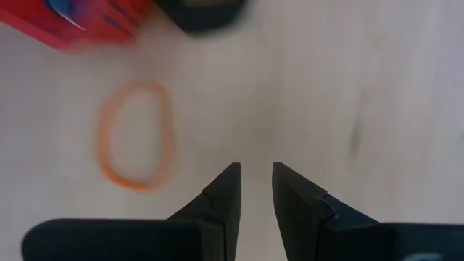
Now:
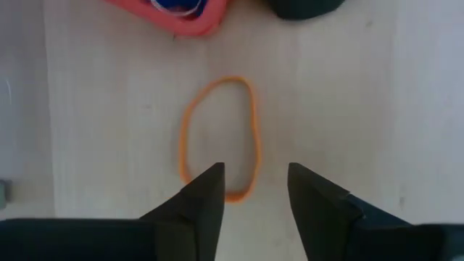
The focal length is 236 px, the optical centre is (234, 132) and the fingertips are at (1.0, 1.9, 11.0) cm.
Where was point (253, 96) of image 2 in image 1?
[166, 99]
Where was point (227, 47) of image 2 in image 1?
[141, 56]
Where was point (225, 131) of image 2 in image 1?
[141, 131]
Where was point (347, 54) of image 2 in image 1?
[243, 64]
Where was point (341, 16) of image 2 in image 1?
[238, 30]
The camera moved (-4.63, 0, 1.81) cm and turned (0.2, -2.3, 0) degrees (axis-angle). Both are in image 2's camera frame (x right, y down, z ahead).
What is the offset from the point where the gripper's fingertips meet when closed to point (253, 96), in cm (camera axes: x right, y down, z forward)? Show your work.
In image 1: (166, 99)
Lens distortion: small
Without the rotation = (166, 99) rotated by (-0.2, 2.3, 0) degrees = (176, 100)
Disparity in x = 176 - 253 = -77 px
Pixels from centre = 176 - 234 = -58 px
Depth = (focal length × move right - pixels from centre × move ahead) / disparity = (236 × (-4.63) - (-58) × 1.81) / (-77) = (-1092.68 - (-104.98)) / (-77) = -987.7 / (-77) = 12.8 cm
Right of the camera = (x - centre x) × depth / focal length = (253 - 234) × 12.8 / 236 = 1.0 cm
Down from the camera = (y - centre y) × depth / focal length = (96 - 132) × 12.8 / 236 = -2.0 cm
From the fingertips = (right, down, depth) - fingertips = (1.0, -2.0, 12.8) - (1.0, 1.9, 11.0) = (0.0, -3.9, 1.8) cm
Would closing now pinch that exact spot? no
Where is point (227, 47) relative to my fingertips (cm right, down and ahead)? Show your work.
In image 1: (141, 56)
Lens distortion: small
Without the rotation = (141, 56) rotated by (-0.2, 2.3, 0) degrees = (152, 58)
Disparity in x = 152 - 227 = -75 px
Pixels from centre = 152 - 234 = -82 px
Depth = (focal length × move right - pixels from centre × move ahead) / disparity = (236 × (-4.63) - (-82) × 1.81) / (-75) = (-1092.68 - (-148.42)) / (-75) = -944.26 / (-75) = 12.6 cm
Right of the camera = (x - centre x) × depth / focal length = (227 - 234) × 12.6 / 236 = -0.4 cm
Down from the camera = (y - centre y) × depth / focal length = (47 - 132) × 12.6 / 236 = -4.5 cm
From the fingertips = (right, down, depth) - fingertips = (-0.4, -4.5, 12.6) - (1.0, 1.9, 11.0) = (-1.4, -6.4, 1.6) cm
Would closing now pinch that exact spot? no
